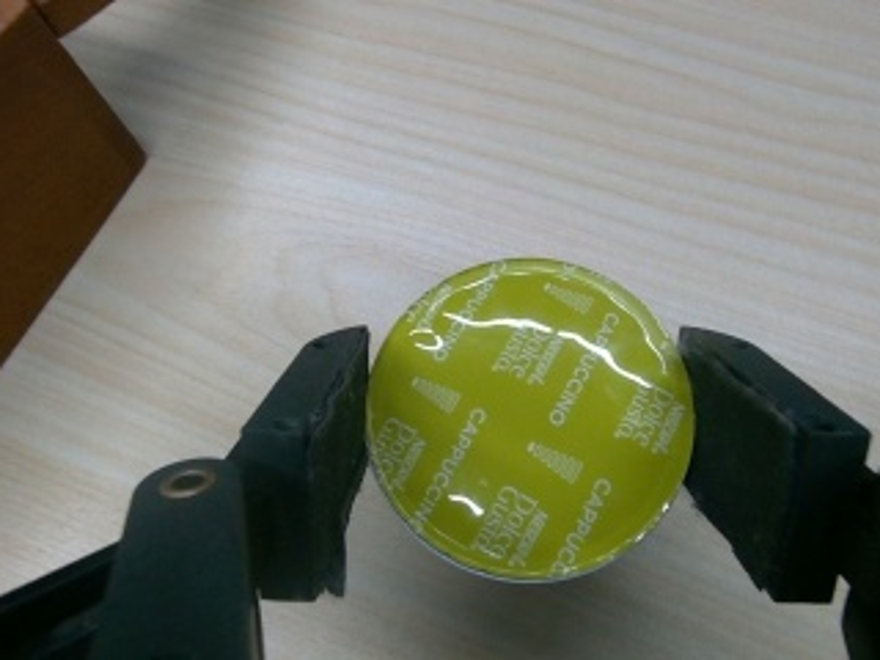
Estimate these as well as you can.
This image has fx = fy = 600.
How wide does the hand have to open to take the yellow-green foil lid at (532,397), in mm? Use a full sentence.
The width across the yellow-green foil lid at (532,397) works out to 46 millimeters.

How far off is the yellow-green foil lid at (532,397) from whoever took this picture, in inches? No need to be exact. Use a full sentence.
Along the camera's viewing axis, the yellow-green foil lid at (532,397) is 3 inches out.

